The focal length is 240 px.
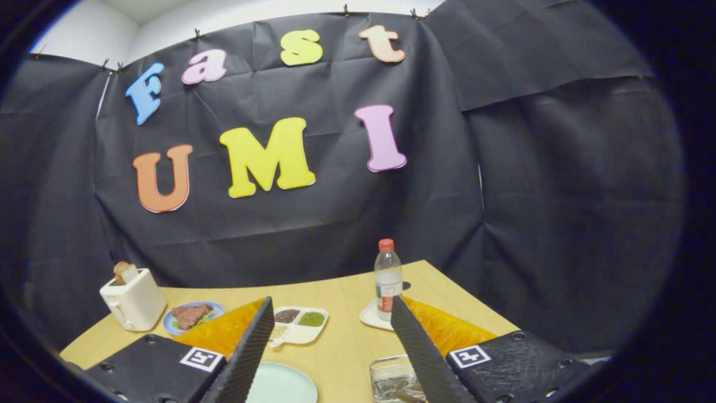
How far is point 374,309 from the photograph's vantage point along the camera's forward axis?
0.541 metres

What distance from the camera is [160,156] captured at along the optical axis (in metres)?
0.738

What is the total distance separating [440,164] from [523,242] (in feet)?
1.741

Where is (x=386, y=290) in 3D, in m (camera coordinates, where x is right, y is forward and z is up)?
(0.065, 0.477, -0.220)

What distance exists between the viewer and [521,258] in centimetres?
78.4

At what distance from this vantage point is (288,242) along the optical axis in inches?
35.45

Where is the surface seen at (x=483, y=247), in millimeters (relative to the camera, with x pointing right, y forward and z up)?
(605, 1001, -249)

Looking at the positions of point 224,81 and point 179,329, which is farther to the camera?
point 224,81

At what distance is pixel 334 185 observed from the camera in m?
0.938

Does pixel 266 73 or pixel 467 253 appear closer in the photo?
pixel 266 73

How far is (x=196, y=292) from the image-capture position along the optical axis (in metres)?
0.660

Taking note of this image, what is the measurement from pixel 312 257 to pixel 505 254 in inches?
32.94

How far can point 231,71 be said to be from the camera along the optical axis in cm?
80.5

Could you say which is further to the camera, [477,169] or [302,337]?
[477,169]

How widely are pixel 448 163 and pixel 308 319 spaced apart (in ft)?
2.866

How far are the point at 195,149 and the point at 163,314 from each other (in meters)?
0.741

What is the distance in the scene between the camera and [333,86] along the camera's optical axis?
0.944 m

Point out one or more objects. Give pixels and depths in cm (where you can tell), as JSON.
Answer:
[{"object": "pale green plate", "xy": [279, 396]}, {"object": "divided tray", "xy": [299, 323], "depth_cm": 49.0}, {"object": "white toaster", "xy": [133, 299]}, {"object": "wooden table", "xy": [342, 354], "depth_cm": 37.8}, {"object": "clear holder", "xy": [391, 384]}, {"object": "bottle", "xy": [388, 279], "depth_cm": 47.8}]
